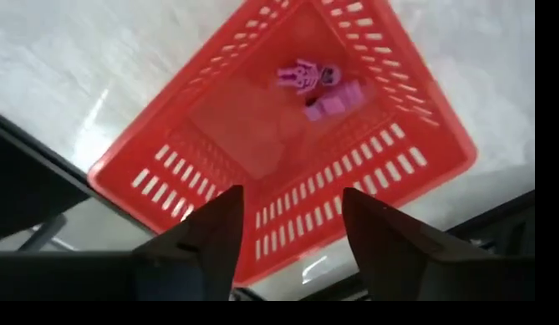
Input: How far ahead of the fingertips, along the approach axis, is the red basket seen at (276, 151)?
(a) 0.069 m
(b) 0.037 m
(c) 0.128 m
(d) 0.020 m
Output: (a)
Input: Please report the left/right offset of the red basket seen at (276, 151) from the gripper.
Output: 0.006 m to the left
